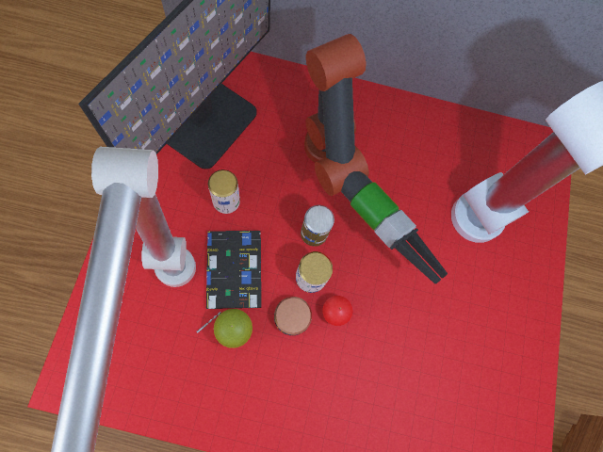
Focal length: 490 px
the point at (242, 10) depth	103.7 centimetres
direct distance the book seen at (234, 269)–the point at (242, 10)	57.0 centimetres
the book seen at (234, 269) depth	113.4 centimetres
